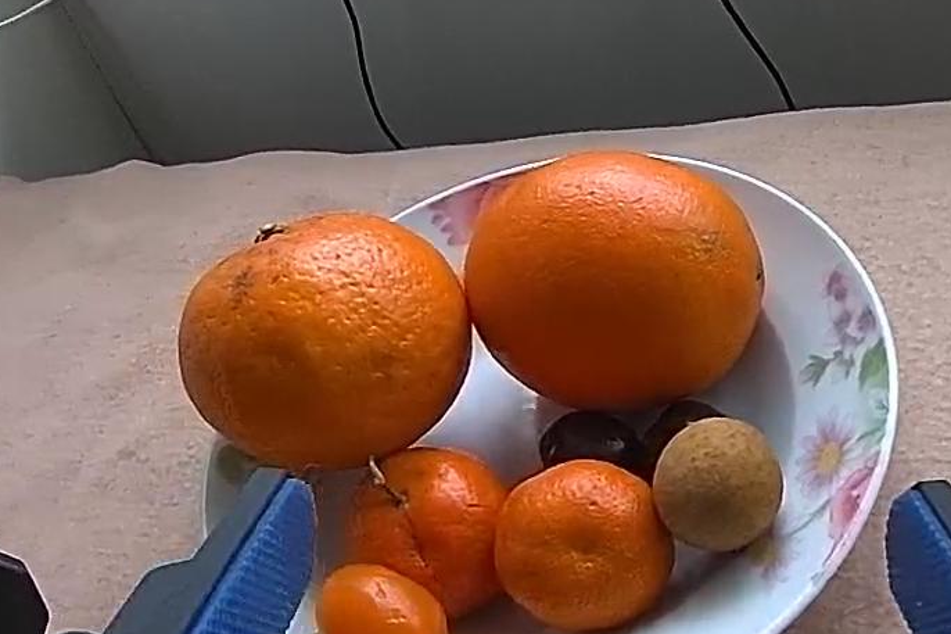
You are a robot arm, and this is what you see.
> Is it false that the small round brown fruit at (716, 487) sits left of the photo's centre?
Yes
> If you cut the photo in half but wanted to keep the part of the flowered white plate at (815, 375), which half would you keep, right or left?
Right
